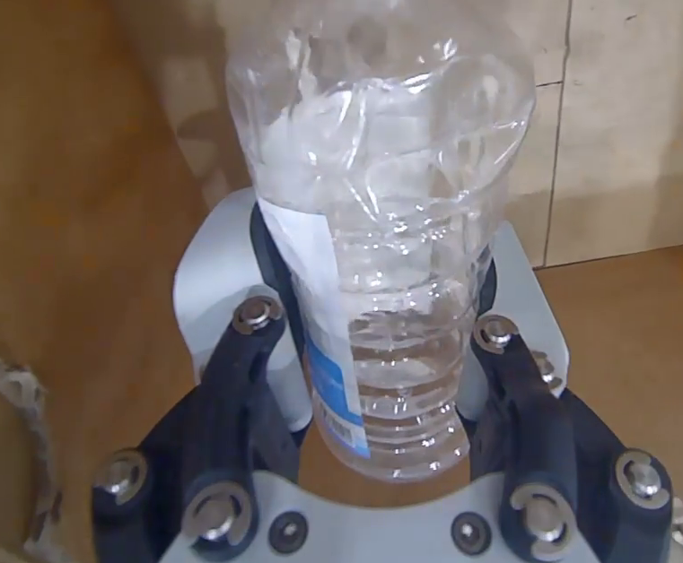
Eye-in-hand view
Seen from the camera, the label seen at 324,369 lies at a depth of 12.0 centimeters.
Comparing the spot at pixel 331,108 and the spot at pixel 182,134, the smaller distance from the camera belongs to the spot at pixel 331,108.
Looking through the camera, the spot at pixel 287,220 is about 9.3 centimeters away.
